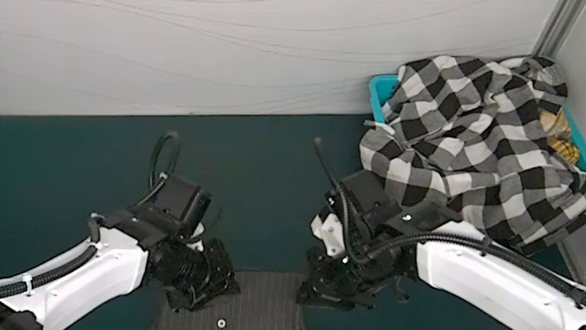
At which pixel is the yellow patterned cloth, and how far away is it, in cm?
(555, 125), 108.0 cm
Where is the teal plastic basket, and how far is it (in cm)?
(381, 87), 116.9 cm
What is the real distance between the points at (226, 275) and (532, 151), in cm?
58.7
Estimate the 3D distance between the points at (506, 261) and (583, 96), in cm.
68.2
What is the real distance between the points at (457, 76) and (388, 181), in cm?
25.2
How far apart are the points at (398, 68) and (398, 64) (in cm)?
1.1
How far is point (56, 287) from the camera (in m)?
0.536
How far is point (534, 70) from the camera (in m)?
1.122
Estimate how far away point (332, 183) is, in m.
0.725
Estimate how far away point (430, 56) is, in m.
1.176
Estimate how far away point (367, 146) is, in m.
1.063
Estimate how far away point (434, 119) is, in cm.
108.2
